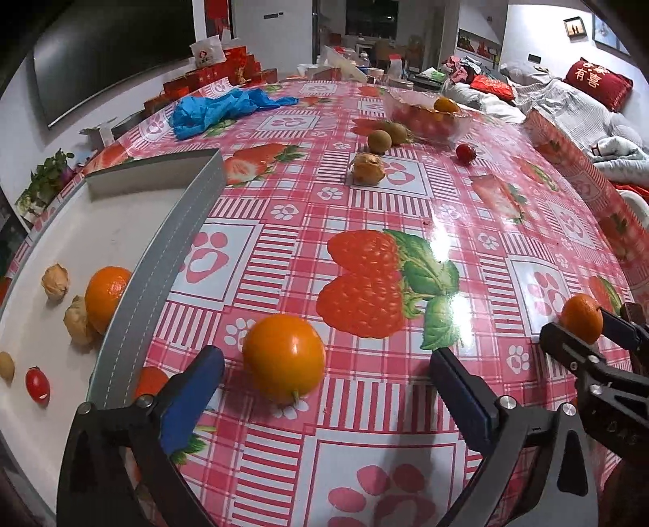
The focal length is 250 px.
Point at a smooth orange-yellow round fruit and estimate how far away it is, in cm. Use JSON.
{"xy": [283, 358], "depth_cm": 8.5}
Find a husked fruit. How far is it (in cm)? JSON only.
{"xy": [368, 168], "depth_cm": 18.9}
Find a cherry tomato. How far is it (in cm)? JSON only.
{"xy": [465, 153], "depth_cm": 23.4}
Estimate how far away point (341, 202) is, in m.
0.184
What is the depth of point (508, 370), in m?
0.107
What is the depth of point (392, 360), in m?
0.115
